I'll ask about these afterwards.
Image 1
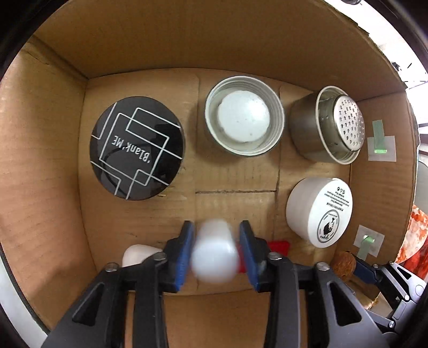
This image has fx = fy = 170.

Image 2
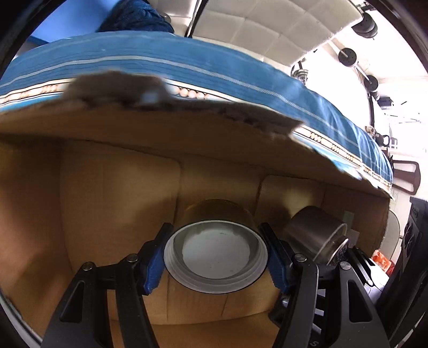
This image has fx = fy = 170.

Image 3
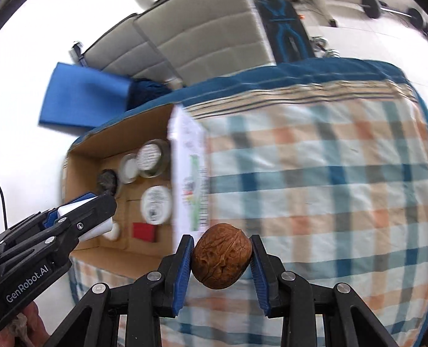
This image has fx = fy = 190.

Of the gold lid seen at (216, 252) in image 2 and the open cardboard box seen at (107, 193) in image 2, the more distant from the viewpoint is the open cardboard box.
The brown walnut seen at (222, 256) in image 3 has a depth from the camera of 3.8 inches.
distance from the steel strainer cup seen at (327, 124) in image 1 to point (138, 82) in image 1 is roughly 6.3 inches
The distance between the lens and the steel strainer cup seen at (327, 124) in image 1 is 3.7 inches.
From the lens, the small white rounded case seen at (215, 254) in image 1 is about 3.7 inches away.
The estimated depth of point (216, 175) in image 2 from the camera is 5.8 inches.
